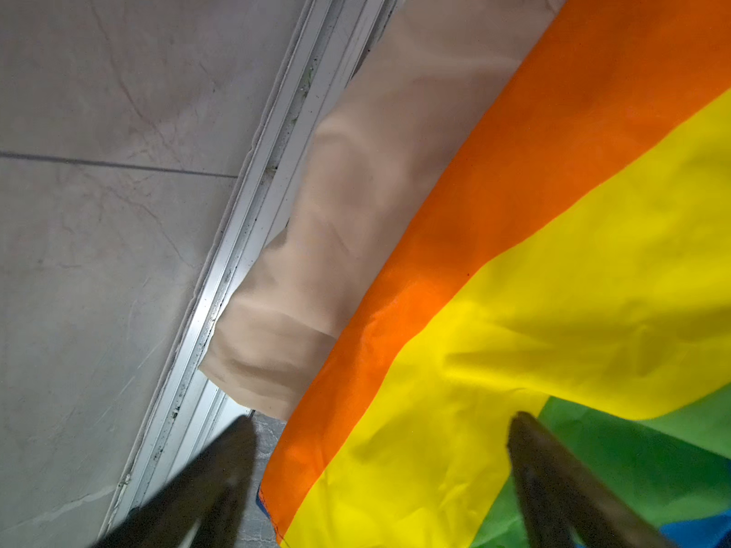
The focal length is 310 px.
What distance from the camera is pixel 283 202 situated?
23.2cm

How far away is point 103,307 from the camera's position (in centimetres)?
17.0

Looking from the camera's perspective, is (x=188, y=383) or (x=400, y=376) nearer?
(x=400, y=376)

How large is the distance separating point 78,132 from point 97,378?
5.71 inches

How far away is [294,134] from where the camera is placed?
0.717ft

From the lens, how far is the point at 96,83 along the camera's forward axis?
0.369 ft

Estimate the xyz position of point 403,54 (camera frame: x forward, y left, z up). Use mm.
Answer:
(129, -17, 89)

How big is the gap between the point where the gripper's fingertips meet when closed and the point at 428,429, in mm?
60

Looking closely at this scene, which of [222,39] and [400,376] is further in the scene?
[222,39]

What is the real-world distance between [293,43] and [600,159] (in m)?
0.20

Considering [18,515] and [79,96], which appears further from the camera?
[18,515]

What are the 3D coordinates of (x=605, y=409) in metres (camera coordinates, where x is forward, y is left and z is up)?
(0.130, -0.105, -0.055)

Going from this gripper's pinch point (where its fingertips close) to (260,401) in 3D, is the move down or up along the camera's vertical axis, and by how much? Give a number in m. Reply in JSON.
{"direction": "down", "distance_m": 0.020}

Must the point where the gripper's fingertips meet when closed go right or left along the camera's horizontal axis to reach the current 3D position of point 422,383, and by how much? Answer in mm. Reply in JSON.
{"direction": "right", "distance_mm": 21}

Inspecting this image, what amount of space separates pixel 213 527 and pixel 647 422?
16.6cm

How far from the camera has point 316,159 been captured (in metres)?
0.15

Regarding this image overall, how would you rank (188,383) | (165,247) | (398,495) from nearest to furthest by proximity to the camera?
1. (398,495)
2. (165,247)
3. (188,383)

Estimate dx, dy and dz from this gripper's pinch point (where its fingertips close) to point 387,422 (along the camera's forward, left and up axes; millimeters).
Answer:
(45, -6, -15)

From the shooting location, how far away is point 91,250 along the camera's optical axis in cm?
14.6

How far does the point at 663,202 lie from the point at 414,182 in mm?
91

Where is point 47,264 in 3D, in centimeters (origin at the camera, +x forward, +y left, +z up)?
(13.1, 12.7, 0.4)

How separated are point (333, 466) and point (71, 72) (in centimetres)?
16.9

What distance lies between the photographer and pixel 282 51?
200mm

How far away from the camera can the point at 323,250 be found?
152mm

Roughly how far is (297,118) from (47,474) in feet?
0.85

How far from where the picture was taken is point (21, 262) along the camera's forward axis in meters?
0.12

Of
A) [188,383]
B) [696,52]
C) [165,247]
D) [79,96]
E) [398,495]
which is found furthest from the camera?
[188,383]
